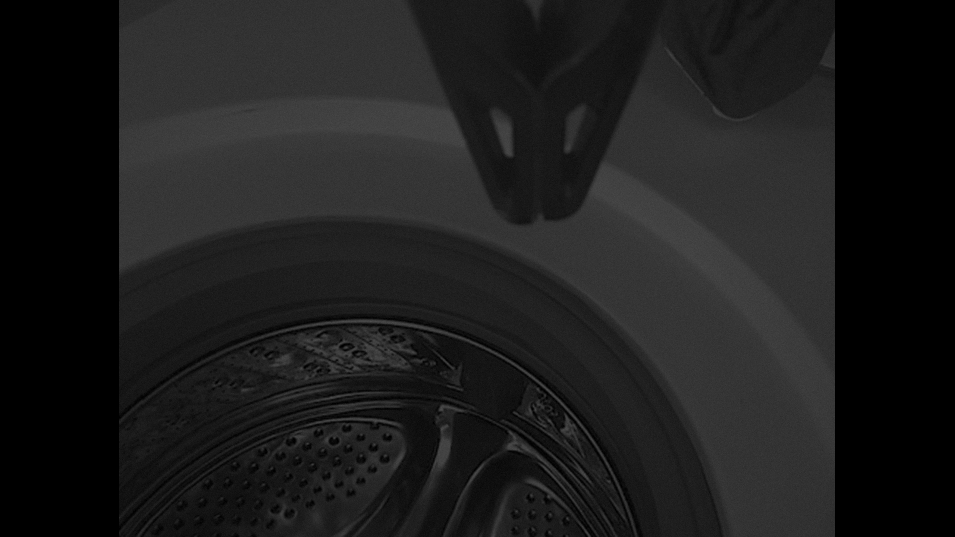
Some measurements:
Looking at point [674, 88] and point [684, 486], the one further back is point [674, 88].
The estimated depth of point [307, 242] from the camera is 395 mm.
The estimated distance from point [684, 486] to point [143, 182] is 325 mm.
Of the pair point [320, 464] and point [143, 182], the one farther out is point [320, 464].
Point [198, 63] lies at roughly 441 mm from the camera.
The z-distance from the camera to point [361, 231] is 403 mm.
